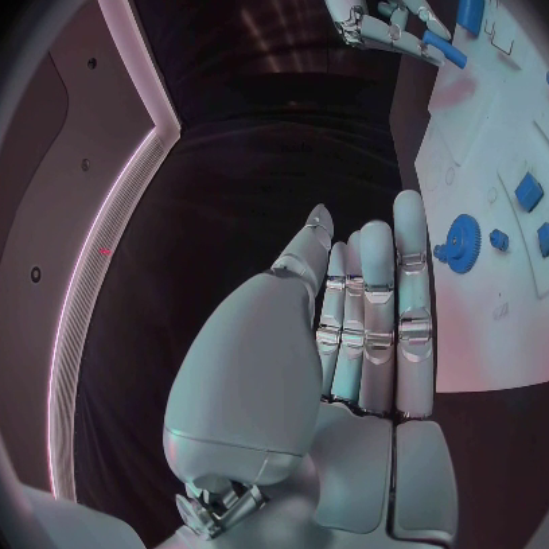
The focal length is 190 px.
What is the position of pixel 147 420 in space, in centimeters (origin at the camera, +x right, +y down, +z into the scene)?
(-58.3, 49.5, 60.3)

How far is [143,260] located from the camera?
0.948 meters

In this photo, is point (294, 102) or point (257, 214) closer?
point (257, 214)

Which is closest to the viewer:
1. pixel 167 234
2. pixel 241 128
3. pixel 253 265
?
pixel 253 265

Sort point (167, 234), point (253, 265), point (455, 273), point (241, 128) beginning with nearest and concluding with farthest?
point (455, 273), point (253, 265), point (167, 234), point (241, 128)

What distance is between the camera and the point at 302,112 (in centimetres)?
117.4

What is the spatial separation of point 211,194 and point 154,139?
0.871m

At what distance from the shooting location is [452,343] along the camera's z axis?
0.152 m

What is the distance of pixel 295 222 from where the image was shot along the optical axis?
32.19 inches

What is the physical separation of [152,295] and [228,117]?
126.1 centimetres

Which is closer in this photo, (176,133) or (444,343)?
(444,343)

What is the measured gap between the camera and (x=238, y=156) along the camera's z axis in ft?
3.563

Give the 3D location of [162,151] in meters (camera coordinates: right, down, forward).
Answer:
(-0.979, -0.860, 1.317)

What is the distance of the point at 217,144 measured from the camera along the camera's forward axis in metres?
1.206

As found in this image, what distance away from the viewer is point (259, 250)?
0.799 metres

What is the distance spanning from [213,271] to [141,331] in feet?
1.497

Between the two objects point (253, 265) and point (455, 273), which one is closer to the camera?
point (455, 273)

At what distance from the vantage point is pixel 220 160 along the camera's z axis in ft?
3.663

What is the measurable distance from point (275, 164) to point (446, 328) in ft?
3.340

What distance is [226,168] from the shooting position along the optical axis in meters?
1.065

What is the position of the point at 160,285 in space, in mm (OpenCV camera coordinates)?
(-586, 36, 850)

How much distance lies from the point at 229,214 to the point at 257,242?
0.227 meters

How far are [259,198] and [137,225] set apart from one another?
897 millimetres
